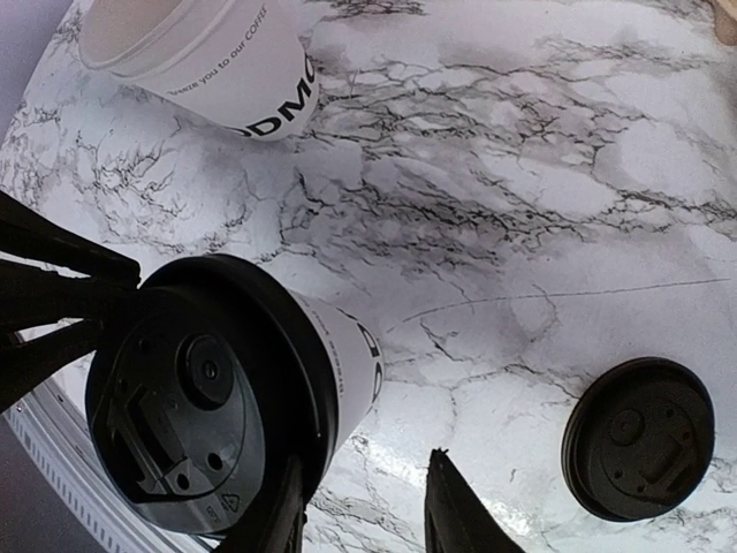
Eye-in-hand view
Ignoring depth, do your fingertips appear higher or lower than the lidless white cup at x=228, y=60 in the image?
lower
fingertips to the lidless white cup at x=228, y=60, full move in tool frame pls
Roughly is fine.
6 cm to the left / 10 cm up / 11 cm forward
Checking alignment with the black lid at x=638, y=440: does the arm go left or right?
right
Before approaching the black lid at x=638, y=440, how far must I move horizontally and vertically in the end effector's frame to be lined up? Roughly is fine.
13 cm to the right / 5 cm down
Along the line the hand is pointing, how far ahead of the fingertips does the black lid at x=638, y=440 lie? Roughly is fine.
3 cm
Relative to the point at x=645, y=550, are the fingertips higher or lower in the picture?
higher
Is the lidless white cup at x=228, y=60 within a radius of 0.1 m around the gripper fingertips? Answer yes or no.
no
